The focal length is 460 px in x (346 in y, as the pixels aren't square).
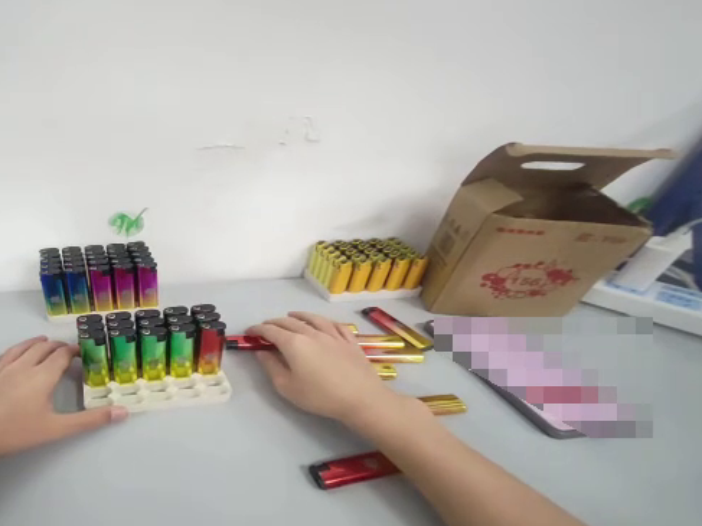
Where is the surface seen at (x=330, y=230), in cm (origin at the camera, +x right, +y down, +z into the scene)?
(-2.6, -4.9, 57.3)

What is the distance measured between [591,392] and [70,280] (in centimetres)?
44.8

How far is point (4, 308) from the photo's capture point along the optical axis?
0.388 metres

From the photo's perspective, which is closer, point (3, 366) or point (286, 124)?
point (3, 366)

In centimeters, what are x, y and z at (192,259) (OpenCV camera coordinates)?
(-17.6, -0.8, 51.2)

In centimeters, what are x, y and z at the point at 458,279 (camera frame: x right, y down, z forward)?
(9.8, 2.4, 53.8)

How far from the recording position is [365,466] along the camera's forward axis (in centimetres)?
32.2

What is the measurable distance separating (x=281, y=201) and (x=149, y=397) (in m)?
0.310

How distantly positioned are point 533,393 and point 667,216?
15.94 inches

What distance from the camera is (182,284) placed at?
525 mm

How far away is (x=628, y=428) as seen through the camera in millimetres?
439

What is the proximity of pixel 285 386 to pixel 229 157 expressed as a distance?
297mm

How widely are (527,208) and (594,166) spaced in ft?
0.224

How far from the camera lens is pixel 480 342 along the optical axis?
1.966 ft

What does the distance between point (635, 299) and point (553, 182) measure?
7.70 inches

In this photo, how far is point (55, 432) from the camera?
250 mm

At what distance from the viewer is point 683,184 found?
70.8 centimetres

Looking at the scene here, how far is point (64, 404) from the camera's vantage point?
0.310 m

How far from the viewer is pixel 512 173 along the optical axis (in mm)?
536
